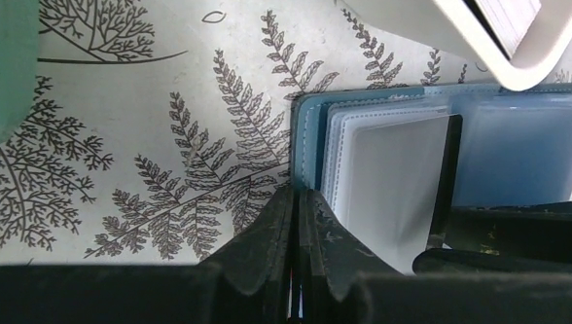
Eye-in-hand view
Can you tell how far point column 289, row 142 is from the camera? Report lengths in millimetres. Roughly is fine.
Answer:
146
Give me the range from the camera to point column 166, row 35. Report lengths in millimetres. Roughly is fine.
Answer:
115
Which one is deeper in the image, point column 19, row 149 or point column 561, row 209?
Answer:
point column 561, row 209
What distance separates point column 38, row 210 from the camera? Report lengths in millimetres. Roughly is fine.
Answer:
116
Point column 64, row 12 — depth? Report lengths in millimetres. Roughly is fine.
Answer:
102
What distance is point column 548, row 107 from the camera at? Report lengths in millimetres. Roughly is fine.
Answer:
169
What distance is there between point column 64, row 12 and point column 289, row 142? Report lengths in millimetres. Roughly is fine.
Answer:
76
